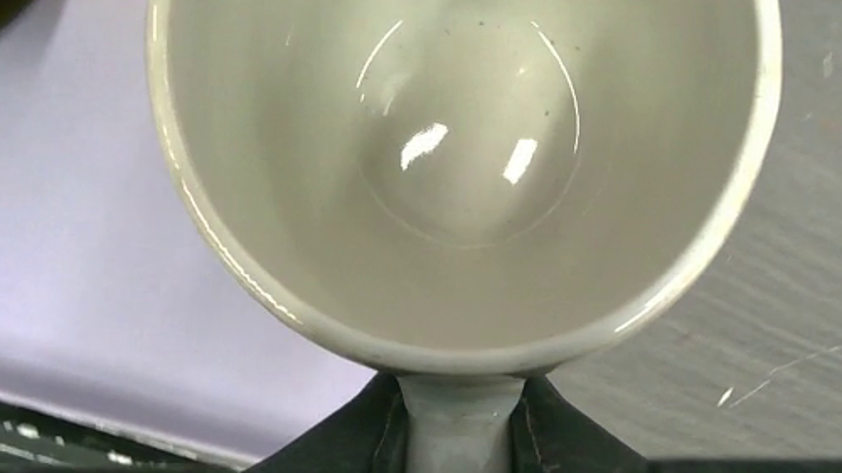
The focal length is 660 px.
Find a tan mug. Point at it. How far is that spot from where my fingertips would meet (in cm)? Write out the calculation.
Where the fingertips would meet: at (461, 361), depth ≈ 14.9 cm
Tan mug: at (467, 105), depth ≈ 14.3 cm
Ahead = object depth − fingertip depth = 14.3 − 14.9 = -0.6 cm
Right of the fingertips ≈ 0.1 cm
Down from the fingertips ≈ -5.6 cm
Straight-line distance = √(ahead² + right² + down²) = √((-0.6)² + 0.1² + (-5.6)²) = 5.6 cm
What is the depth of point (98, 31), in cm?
20.8
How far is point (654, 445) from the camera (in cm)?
28.0
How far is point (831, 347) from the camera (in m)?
0.29
